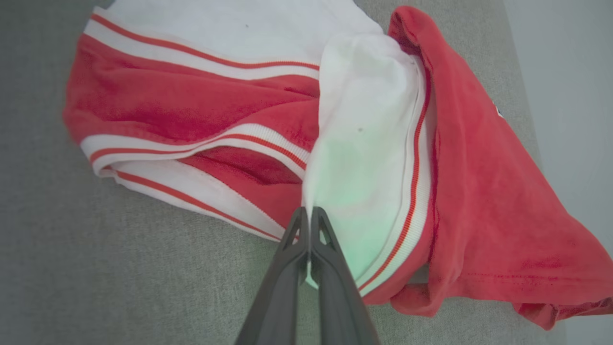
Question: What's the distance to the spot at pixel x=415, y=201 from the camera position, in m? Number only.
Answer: 0.115

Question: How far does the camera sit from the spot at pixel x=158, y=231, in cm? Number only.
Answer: 13.3

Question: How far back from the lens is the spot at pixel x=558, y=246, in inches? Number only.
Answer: 5.2

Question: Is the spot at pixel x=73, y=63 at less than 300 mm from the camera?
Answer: Yes

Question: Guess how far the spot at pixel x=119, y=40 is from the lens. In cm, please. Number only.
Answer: 12.7

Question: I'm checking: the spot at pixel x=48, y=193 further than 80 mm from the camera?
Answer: Yes

